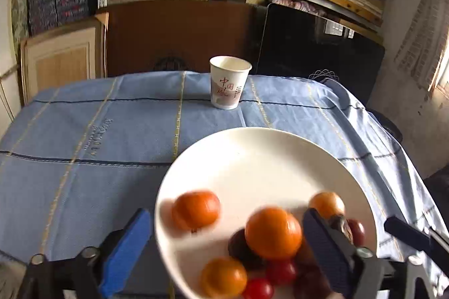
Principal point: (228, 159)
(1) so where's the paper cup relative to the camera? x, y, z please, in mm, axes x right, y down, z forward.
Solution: (6, -124, 327)
